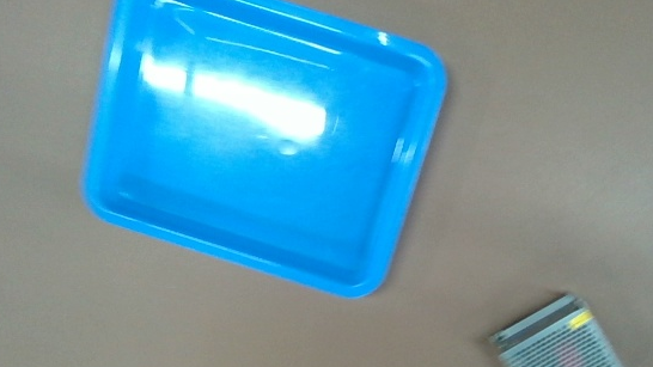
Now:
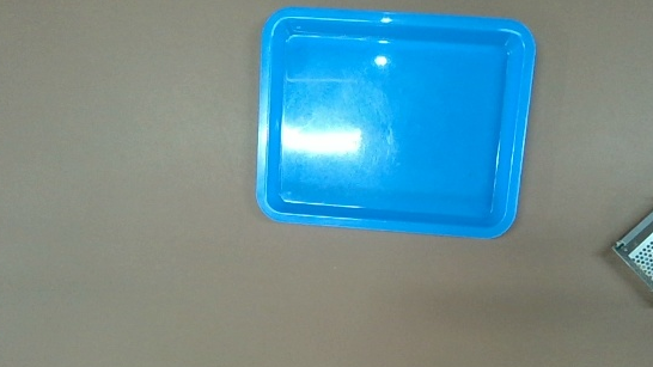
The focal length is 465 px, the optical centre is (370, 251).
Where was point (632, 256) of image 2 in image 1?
[509, 354]
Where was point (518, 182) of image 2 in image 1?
[395, 240]
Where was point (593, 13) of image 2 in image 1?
[527, 62]
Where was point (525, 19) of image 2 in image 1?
[447, 49]
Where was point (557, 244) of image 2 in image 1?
[431, 319]
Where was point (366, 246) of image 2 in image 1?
[209, 272]
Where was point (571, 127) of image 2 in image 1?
[474, 189]
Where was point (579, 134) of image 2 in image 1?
[482, 199]
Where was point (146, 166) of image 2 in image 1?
out of view
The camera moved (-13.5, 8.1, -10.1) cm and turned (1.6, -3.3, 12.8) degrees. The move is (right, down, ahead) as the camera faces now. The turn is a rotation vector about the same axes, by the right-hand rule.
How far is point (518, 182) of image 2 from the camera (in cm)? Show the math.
Same point in image 1: (395, 240)
Lens distortion: small
With the camera's turn undone = (395, 240) rotated by (-1.6, 3.3, -12.8) degrees = (420, 245)
Parallax in x = 420 - 518 = -98 px
Pixels from centre = 420 - 370 = 50 px
Depth = (focal length * move right - pixels from centre * move ahead) / parallax = (465 * (-13.5) - 50 * (-10.1)) / (-98) = (-6277.5 - (-505)) / (-98) = -5772.5 / (-98) = 58.9 cm
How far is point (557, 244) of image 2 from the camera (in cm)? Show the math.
Same point in image 1: (431, 319)
Lens distortion: small
With the camera's turn undone = (431, 319) rotated by (-1.6, 3.3, -12.8) degrees = (474, 315)
Parallax in x = 474 - 557 = -83 px
Pixels from centre = 474 - 370 = 104 px
Depth = (focal length * move right - pixels from centre * move ahead) / parallax = (465 * (-13.5) - 104 * (-10.1)) / (-83) = (-6277.5 - (-1050.4)) / (-83) = -5227.1 / (-83) = 63.0 cm
